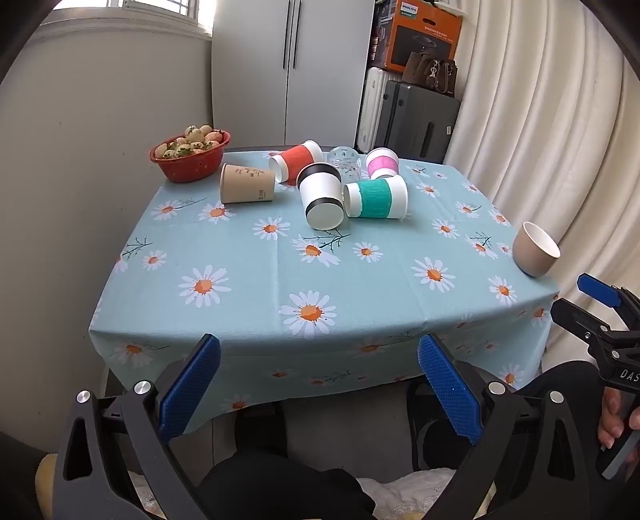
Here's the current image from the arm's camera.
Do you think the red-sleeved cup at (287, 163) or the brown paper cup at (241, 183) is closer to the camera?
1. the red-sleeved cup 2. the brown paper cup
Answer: 2
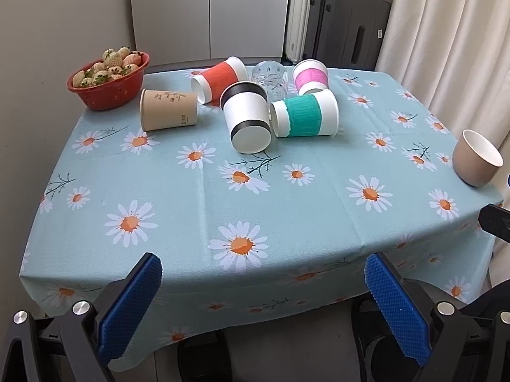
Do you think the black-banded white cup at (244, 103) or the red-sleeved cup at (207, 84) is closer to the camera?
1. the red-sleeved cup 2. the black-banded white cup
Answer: 2
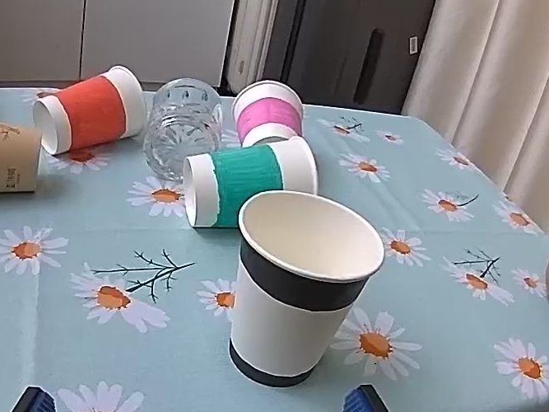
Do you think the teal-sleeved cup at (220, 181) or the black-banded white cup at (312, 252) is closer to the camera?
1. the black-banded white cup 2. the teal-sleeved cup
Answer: 1
